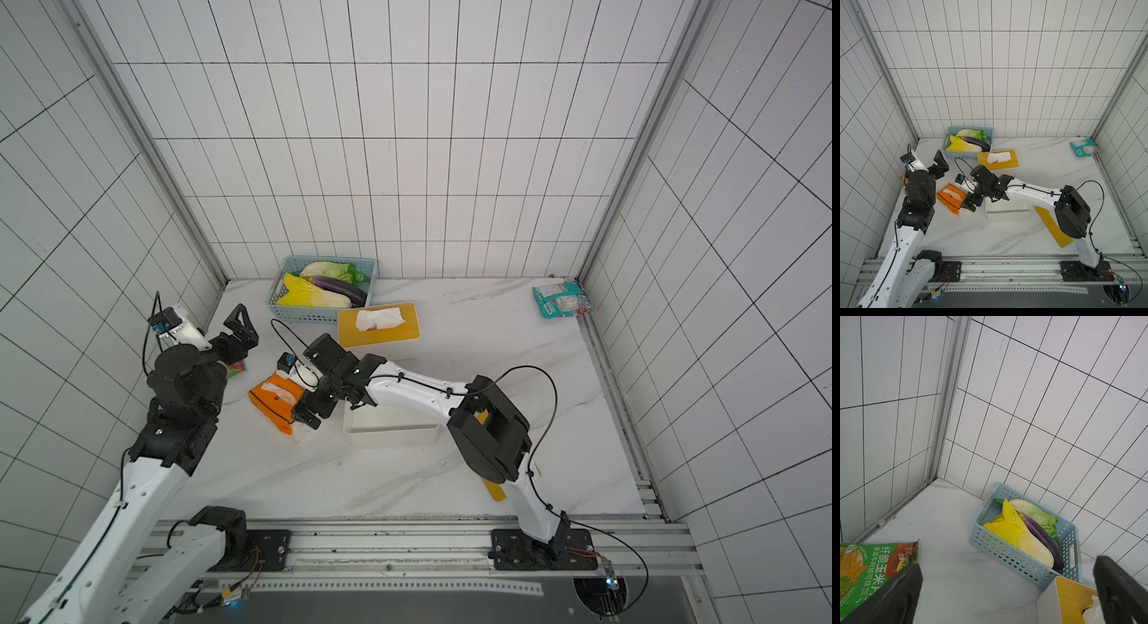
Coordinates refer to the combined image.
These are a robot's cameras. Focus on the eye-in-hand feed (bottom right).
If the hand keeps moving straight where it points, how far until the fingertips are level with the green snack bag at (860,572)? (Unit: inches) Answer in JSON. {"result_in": 5.2}
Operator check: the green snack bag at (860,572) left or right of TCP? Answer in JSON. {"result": "left"}
